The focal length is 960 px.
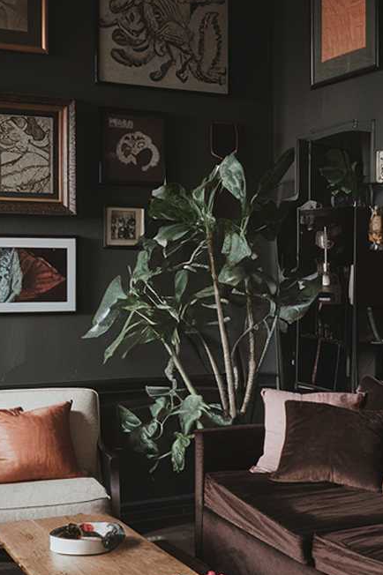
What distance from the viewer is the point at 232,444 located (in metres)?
4.67

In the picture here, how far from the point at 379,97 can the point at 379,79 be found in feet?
0.30

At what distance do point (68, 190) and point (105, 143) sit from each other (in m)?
0.36

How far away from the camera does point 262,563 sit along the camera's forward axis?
13.0ft

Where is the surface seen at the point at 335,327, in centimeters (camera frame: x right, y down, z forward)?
(78, 22, 510)

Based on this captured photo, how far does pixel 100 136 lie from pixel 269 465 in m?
2.12

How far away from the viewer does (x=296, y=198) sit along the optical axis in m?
5.60

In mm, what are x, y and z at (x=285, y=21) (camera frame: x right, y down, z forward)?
(573, -1615, 5804)

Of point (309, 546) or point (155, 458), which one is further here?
point (155, 458)

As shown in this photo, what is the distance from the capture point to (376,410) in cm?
432

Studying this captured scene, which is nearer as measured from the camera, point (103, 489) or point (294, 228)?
point (103, 489)

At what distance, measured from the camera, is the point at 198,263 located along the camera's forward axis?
5585mm

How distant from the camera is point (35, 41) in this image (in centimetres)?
526

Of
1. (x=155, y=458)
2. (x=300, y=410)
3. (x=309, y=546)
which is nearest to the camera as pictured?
(x=309, y=546)

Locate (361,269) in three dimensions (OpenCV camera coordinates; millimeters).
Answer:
(841, -89, 4689)

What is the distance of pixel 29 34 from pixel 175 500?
2.76 meters

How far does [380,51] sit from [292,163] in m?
0.94

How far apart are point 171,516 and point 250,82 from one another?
104 inches

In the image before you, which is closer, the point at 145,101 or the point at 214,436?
the point at 214,436

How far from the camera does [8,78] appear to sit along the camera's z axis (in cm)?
522

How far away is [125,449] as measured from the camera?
5.56 metres

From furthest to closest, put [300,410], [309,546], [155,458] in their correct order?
1. [155,458]
2. [300,410]
3. [309,546]

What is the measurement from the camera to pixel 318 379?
17.8 feet
